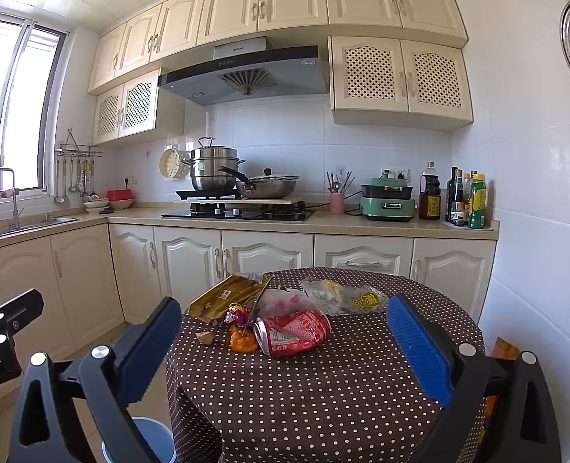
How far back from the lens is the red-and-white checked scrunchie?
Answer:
I can't tell, because I don't see any red-and-white checked scrunchie.
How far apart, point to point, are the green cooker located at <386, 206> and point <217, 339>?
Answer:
Just about 906 mm.
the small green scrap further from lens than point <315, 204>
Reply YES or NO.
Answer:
I don't see a small green scrap.
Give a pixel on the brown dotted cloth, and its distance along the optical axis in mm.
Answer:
<324, 405>, 241 mm
